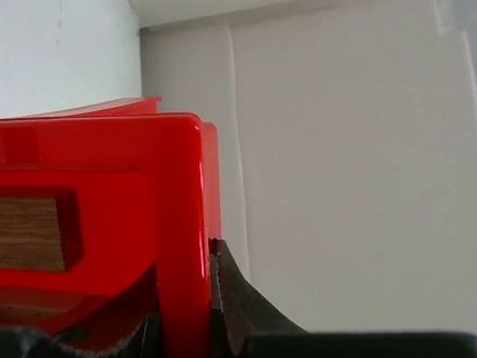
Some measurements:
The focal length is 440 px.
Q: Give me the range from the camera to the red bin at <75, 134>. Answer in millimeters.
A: 83
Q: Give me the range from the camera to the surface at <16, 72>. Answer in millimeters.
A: 312
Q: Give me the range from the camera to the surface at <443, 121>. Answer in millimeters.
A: 690
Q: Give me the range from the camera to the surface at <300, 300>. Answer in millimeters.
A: 682
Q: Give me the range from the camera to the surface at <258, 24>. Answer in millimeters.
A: 744
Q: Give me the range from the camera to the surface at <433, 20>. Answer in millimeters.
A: 710
